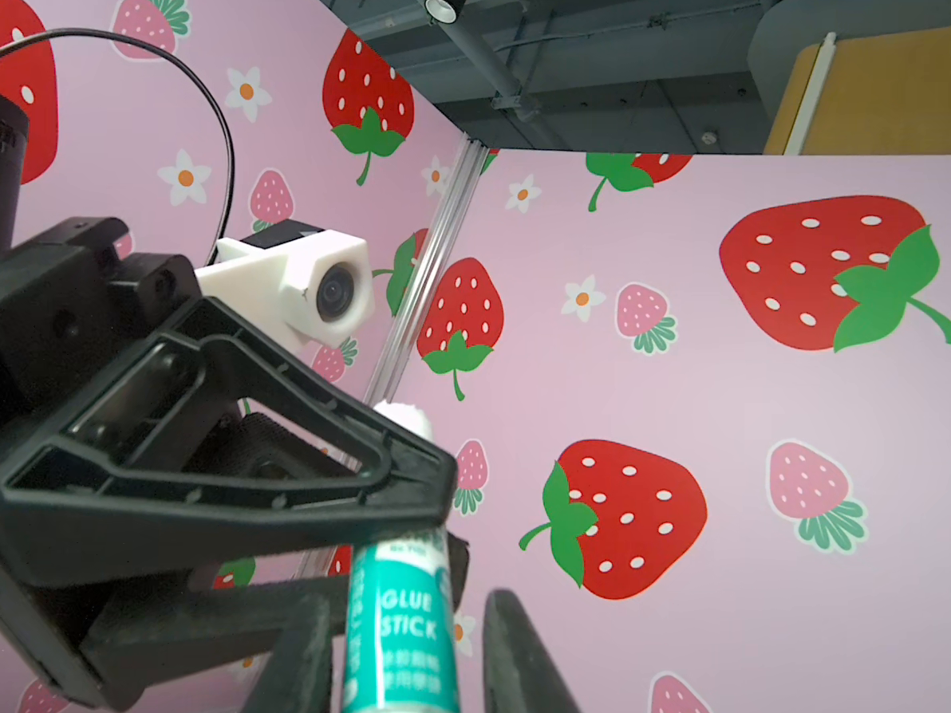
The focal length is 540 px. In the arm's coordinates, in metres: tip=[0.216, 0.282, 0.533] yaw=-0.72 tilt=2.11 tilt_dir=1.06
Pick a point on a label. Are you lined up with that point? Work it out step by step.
Label: pixel (406, 613)
Where the gripper would land if it went straight down: (407, 627)
Error right in the image ≈ -0.002 m
Error up in the image ≈ -0.013 m (measured parallel to the ground, though from here the point appears above the landing spot)
Image right, in the arm's axes = (cos(yaw), sin(yaw)) = (cos(-0.72), sin(-0.72)) = (0.752, -0.659)
Image up, in the arm's axes = (-sin(yaw), cos(yaw)) = (0.659, 0.752)
Move = error right × image right + error up × image up = -0.002 × (0.752, -0.659) + (-0.013) × (0.659, 0.752) = (-0.010, -0.008) m
New position = tip + move = (0.216, 0.282) + (-0.010, -0.008) = (0.206, 0.274) m
Distance to move = √((-0.010)² + (-0.008)²) = 0.013 m
Lined up (within 0.02 m)? 0.013 < 0.02, so yes
